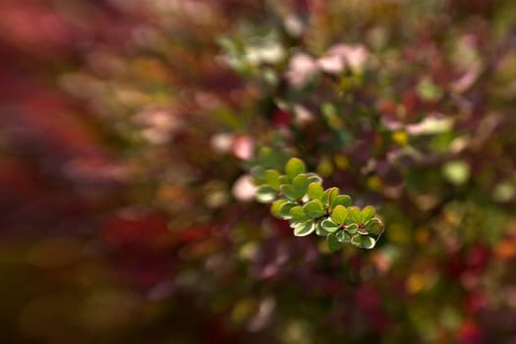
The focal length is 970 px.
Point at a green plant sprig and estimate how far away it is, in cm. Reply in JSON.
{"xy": [315, 206], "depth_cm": 46.5}
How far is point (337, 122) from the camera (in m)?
0.595
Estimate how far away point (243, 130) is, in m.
0.612
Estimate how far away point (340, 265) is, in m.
0.573
